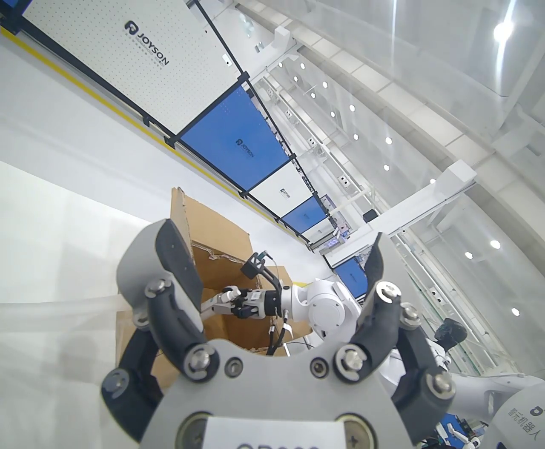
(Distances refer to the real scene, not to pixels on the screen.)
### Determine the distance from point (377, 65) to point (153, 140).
Roughly 844 cm

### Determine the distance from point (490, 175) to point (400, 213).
Roughly 265 cm

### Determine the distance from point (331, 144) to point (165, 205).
Roughly 782 cm

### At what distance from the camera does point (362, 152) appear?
Roughly 828 cm

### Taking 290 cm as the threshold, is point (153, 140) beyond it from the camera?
Nope

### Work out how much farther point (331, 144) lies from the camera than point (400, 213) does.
Roughly 154 cm

